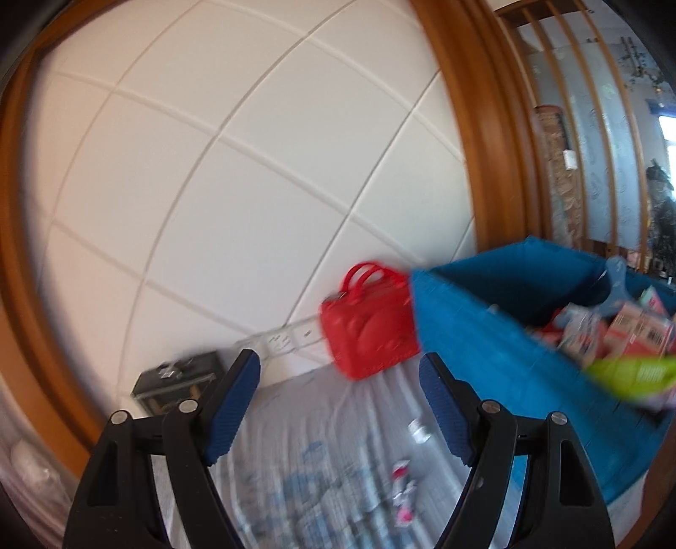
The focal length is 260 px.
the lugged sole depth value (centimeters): No lugged sole in this image
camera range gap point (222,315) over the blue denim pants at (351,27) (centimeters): Not found
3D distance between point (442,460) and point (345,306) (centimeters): 41.0
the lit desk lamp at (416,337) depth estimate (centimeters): Not in frame
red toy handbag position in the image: (367,330)
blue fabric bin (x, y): (485,333)
